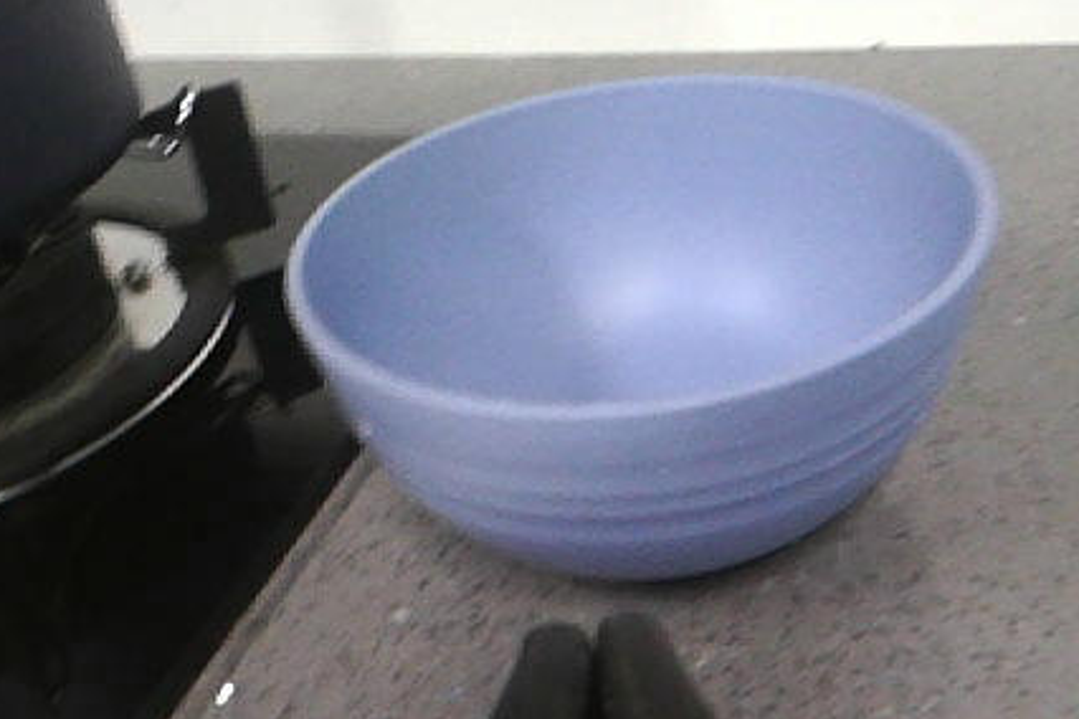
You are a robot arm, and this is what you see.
<question>How wide does the hand have to open to take the lighter blue bowl?
(A) 12cm
(B) 21cm</question>
<answer>(A)</answer>
<question>Give the depth of the lighter blue bowl relative to the camera.
(A) 56cm
(B) 20cm
(C) 33cm</question>
<answer>(C)</answer>
